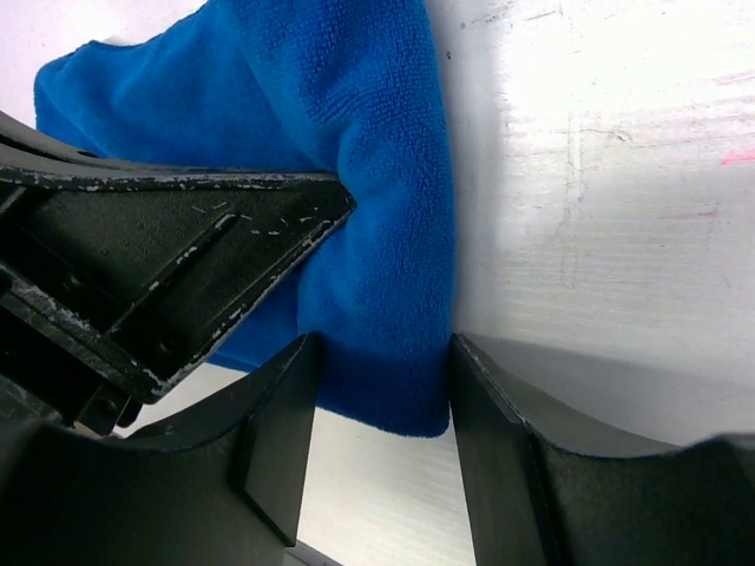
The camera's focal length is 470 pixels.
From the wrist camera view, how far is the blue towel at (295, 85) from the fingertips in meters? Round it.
0.08 m
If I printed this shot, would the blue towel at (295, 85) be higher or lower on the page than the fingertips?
higher
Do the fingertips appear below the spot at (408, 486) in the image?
no
